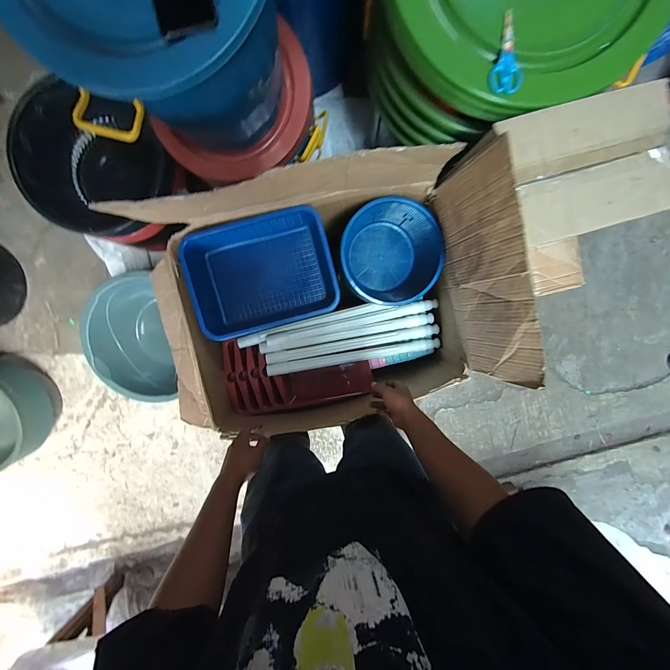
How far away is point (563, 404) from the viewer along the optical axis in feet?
4.31

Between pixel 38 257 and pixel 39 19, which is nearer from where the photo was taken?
pixel 39 19

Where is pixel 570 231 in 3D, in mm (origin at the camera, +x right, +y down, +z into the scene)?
(404, -179, 536)

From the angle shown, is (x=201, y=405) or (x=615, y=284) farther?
(x=615, y=284)

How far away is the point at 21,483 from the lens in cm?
125.4

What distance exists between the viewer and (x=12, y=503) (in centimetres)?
126.3

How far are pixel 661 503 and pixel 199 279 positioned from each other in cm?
201.2

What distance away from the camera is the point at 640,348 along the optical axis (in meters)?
1.25

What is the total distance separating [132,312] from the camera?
1014mm

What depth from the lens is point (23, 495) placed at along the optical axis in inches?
49.68

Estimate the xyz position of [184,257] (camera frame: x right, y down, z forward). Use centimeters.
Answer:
(-35.6, -18.3, 73.6)

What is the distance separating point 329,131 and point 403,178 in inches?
24.54

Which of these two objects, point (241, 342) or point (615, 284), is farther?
point (615, 284)

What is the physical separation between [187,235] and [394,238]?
1.766 ft

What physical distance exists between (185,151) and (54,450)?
130.9 centimetres

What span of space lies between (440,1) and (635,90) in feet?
1.12

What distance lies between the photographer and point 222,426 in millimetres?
794

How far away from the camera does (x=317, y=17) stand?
863mm

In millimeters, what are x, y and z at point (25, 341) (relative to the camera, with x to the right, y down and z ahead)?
(-1220, 27, 1228)

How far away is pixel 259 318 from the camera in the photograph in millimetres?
848

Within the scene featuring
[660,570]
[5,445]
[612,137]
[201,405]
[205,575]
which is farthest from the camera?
[660,570]

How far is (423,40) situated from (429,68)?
0.04m

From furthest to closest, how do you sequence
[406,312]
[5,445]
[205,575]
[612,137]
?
1. [5,445]
2. [406,312]
3. [612,137]
4. [205,575]
